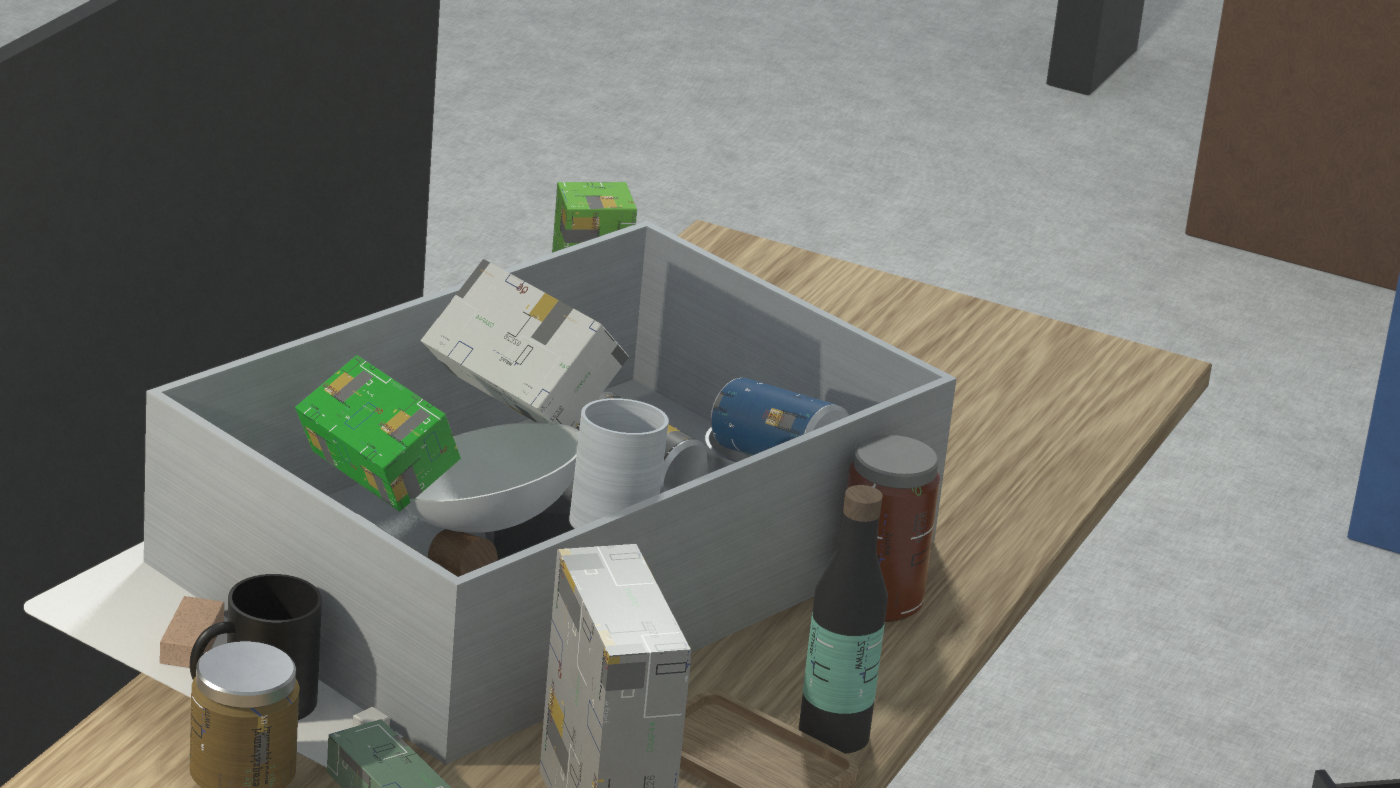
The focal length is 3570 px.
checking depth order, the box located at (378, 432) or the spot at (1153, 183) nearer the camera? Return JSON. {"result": "box located at (378, 432)"}
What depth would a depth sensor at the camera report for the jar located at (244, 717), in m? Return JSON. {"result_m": 2.78}
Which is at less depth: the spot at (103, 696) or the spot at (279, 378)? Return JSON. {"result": "spot at (279, 378)"}
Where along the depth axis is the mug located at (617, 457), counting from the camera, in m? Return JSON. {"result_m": 2.96}
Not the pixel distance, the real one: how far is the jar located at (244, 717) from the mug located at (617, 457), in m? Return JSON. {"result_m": 0.39}
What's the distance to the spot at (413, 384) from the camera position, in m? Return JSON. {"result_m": 3.28}
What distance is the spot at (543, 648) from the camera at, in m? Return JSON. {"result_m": 2.92}
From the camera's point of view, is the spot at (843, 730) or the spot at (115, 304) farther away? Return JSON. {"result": "spot at (115, 304)"}
